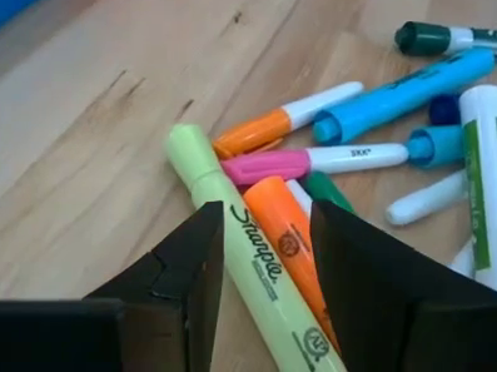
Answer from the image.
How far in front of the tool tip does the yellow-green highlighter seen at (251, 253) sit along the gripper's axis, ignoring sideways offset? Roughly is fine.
2 centimeters.
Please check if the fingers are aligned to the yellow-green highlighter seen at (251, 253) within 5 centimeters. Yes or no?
Yes.
